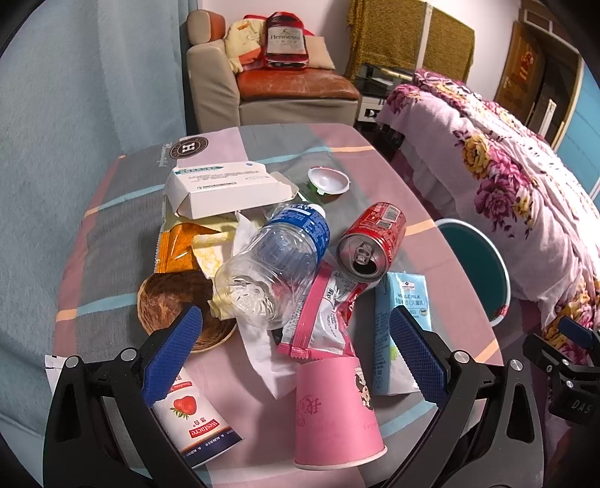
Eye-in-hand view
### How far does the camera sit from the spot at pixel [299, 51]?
1019mm.

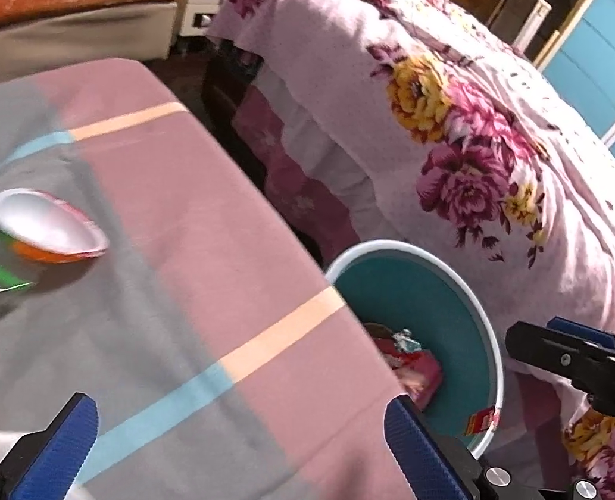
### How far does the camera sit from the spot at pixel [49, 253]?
153mm.

